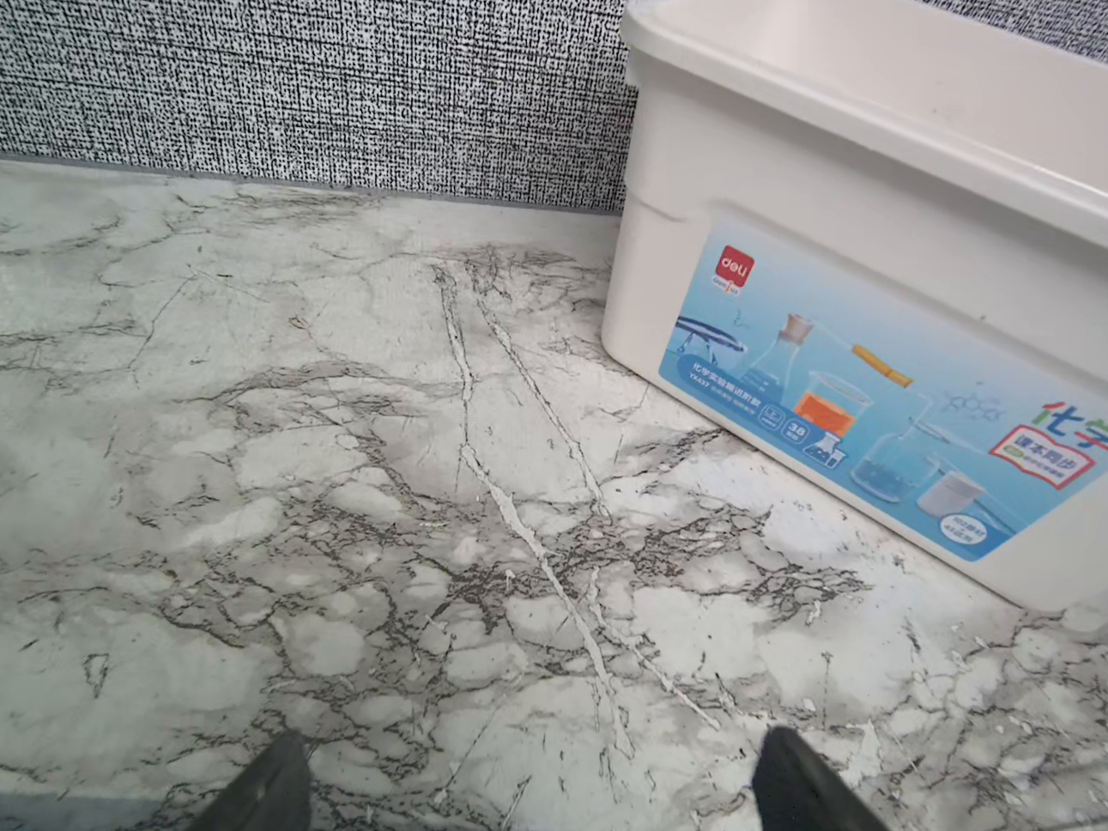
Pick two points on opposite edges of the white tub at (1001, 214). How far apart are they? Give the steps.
Real size ≈ 26.9 cm
Opposite edges: (889, 526), (1047, 46)
Size in the image = √((1047 − 889)² + (526 − 46)²) = 505 px
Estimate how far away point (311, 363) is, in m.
0.325
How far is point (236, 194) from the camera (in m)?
0.418
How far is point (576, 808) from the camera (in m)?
0.209
